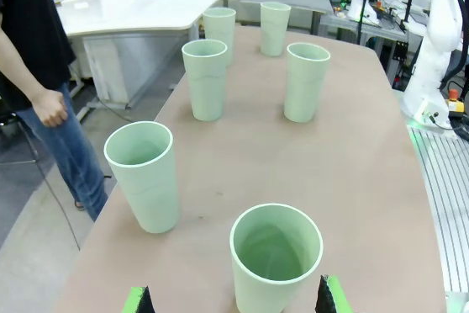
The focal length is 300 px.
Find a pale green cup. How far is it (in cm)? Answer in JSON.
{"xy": [138, 151], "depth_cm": 41.8}
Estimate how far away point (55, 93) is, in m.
0.76
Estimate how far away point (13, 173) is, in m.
1.91
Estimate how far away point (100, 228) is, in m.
0.48
